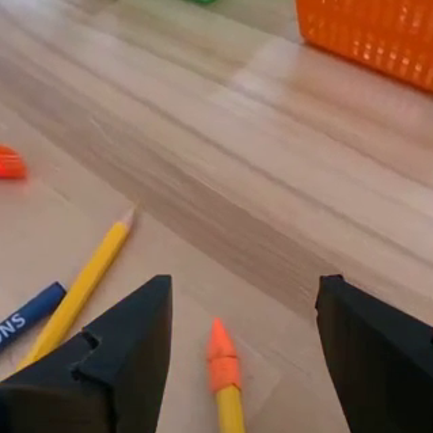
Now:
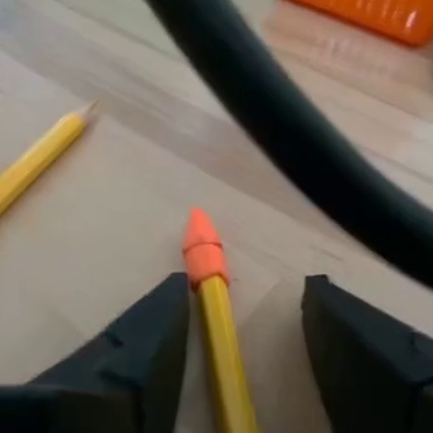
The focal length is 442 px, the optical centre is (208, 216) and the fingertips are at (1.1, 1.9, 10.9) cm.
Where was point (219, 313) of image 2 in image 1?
[231, 419]
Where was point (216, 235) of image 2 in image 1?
[232, 346]
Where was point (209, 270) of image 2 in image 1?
[226, 381]
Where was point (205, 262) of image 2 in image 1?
[223, 374]
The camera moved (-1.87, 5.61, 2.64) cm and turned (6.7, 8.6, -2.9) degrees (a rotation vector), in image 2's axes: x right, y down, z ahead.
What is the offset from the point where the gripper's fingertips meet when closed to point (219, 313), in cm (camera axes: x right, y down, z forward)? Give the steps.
Same point in image 1: (231, 419)
Lens distortion: small
With the camera's turn undone = (231, 419) rotated by (-6.7, -8.6, 2.9) degrees = (151, 486)
Parallax in y = 486 - 313 = 173 px
Pixels from centre = 486 - 216 = 270 px
Depth = (focal length * move down - pixels from centre * move ahead) / parallax = (442 * 5.61 - 270 * 2.64) / 173 = (2479.62 - 712.8) / 173 = 1766.82 / 173 = 10.2 cm
Right of the camera = (x - centre x) * depth / focal length = (219 - 208) * 10.2 / 442 = 0.3 cm
Down from the camera = (y - centre y) * depth / focal length = (313 - 216) * 10.2 / 442 = 2.2 cm
From the fingertips = (right, down, depth) - fingertips = (0.3, 2.2, 10.2) - (1.1, 1.9, 10.9) = (-0.8, 0.3, -0.7) cm
Between the fingers? yes
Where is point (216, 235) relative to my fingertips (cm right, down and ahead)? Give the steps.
Same point in image 1: (232, 346)
Lens distortion: small
With the camera's turn undone = (232, 346) rotated by (-6.7, -8.6, 2.9) degrees = (157, 405)
Parallax in y = 405 - 235 = 170 px
Pixels from centre = 405 - 216 = 189 px
Depth = (focal length * move down - pixels from centre * move ahead) / parallax = (442 * 5.61 - 189 * 2.64) / 170 = (2479.62 - 498.96) / 170 = 1980.66 / 170 = 11.7 cm
Right of the camera = (x - centre x) * depth / focal length = (216 - 208) * 11.7 / 442 = 0.2 cm
Down from the camera = (y - centre y) * depth / focal length = (235 - 216) * 11.7 / 442 = 0.5 cm
From the fingertips = (right, down, depth) - fingertips = (0.2, 0.5, 11.7) - (1.1, 1.9, 10.9) = (-0.9, -1.4, 0.8) cm
Between the fingers? maybe
